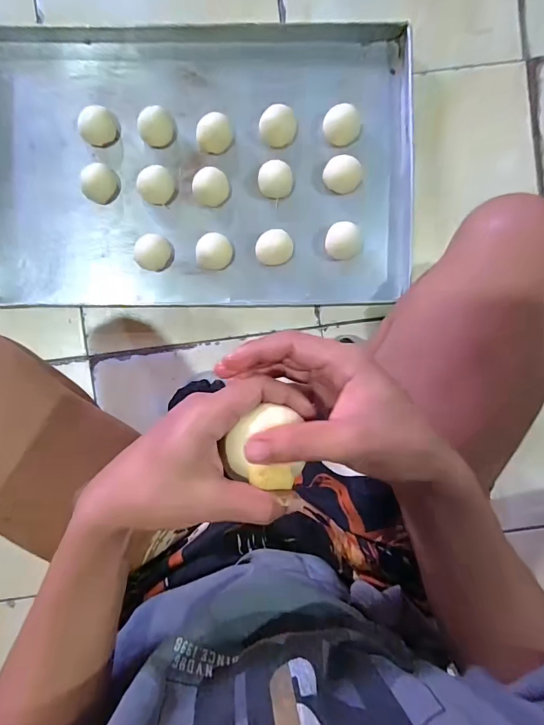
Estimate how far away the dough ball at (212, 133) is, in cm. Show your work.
Endpoints: (214, 111), (214, 155)
Real size ≈ 7.3 cm
Size in pixels = 155 - 111 = 44 px
Focal length ≈ 390 px
Distance = focal length × real size / size in pixels = 390 × 7.3 / 44 = 64.7 cm
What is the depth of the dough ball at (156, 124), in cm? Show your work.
Endpoints: (156, 105), (156, 149)
Real size ≈ 7.2 cm
Size in pixels = 149 - 105 = 44 px
Distance = focal length × real size / size in pixels = 390 × 7.2 / 44 = 63.8 cm
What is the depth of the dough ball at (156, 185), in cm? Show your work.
Endpoints: (156, 164), (156, 206)
Real size ≈ 6.7 cm
Size in pixels = 206 - 164 = 42 px
Distance = focal length × real size / size in pixels = 390 × 6.7 / 42 = 62.2 cm
